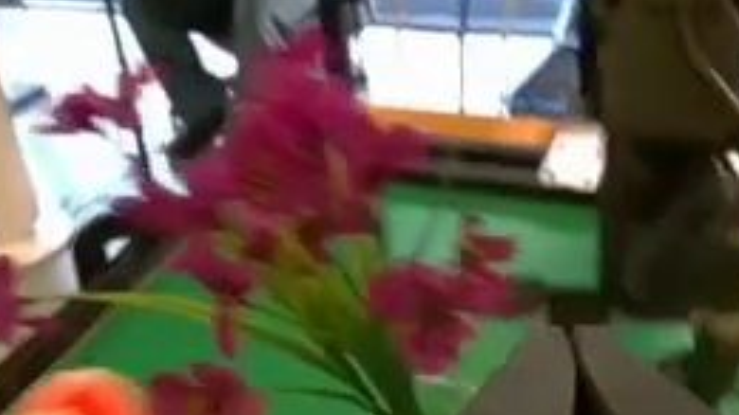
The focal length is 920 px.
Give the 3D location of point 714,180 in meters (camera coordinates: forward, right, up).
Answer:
(0.397, 0.154, 0.012)

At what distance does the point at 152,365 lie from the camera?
0.66 metres

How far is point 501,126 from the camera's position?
0.95 metres

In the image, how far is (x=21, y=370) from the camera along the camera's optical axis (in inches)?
25.85

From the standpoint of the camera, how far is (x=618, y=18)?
1.327 feet

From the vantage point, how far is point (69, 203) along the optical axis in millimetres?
2731

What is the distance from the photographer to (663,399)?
0.09 meters

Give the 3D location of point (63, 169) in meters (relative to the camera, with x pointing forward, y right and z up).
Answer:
(2.935, -0.925, 0.116)

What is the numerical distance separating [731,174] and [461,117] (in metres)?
0.58

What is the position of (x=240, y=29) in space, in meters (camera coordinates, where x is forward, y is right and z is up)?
(2.684, -0.359, 0.504)

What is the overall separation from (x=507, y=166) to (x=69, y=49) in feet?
10.55

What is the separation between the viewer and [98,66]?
3.61 m

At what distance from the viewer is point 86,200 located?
274.4 cm

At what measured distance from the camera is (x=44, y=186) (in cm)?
282.7
